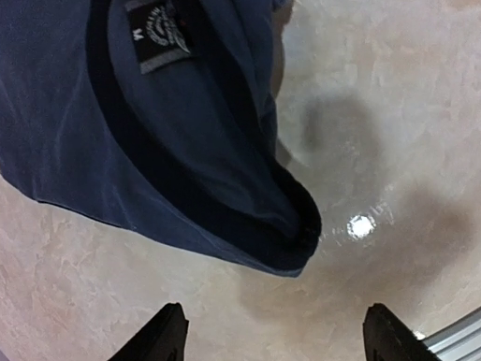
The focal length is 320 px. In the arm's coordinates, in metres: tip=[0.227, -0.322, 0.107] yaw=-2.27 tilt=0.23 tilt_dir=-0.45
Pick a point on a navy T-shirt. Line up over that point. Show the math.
Navy T-shirt: pixel (89, 79)
Going straight down, the gripper lands at: (281, 252)
Error right in the picture ~ -0.100 m
Error up in the picture ~ 0.080 m
Picture right, in the arm's axes = (cos(yaw), sin(yaw)) = (cos(-2.27), sin(-2.27)) = (-0.644, -0.765)
Picture up, in the arm's axes = (-sin(yaw), cos(yaw)) = (0.765, -0.644)
Move = error right * picture right + error up * picture up = -0.100 * (-0.644, -0.765) + 0.080 * (0.765, -0.644) = (0.126, 0.025) m
Target = tip + move = (0.227, -0.322) + (0.126, 0.025) = (0.353, -0.297) m
Distance to move = sqrt(0.126**2 + 0.025**2) = 0.128 m
Lined up before moving (within 0.02 m)? 0.128 >= 0.02, so no
